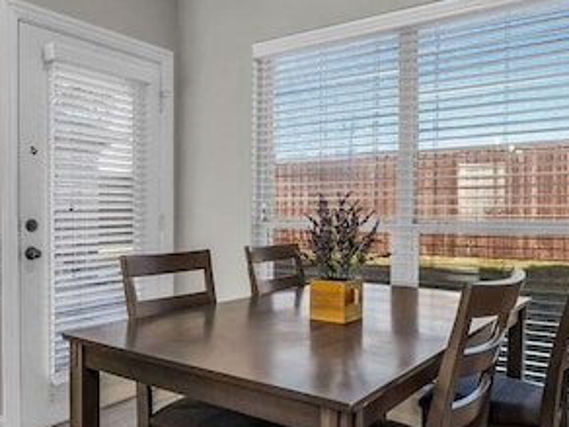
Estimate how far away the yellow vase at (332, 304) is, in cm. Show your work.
Endpoints: (308, 301), (363, 301)
Physical size: about 17.8 cm
Size in the image = 363 - 308 = 55 px
Focal length: about 550 px
Depth = focal length * physical size / size in the image = 550 * 17.8 / 55 = 178.0 cm
